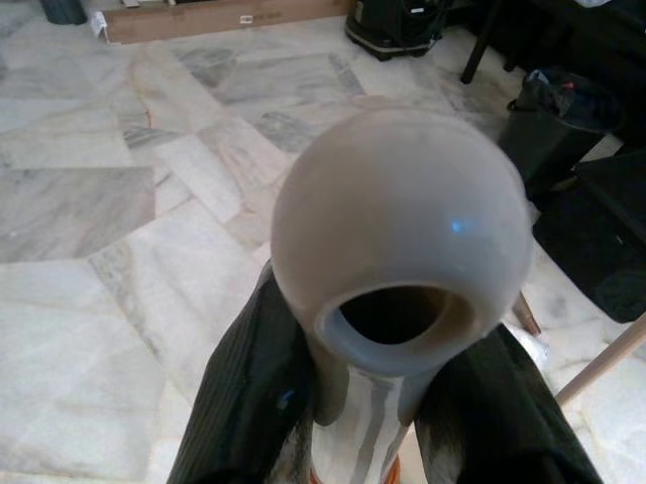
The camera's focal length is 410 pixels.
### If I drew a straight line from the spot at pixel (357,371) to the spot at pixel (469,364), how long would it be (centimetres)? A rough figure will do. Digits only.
2

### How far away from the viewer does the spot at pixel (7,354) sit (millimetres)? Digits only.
825

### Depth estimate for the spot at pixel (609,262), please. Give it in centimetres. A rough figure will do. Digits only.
103

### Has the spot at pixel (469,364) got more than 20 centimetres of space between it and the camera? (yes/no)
No.

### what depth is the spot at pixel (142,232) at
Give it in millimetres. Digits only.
1030

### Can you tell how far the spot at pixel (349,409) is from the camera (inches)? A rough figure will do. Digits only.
3

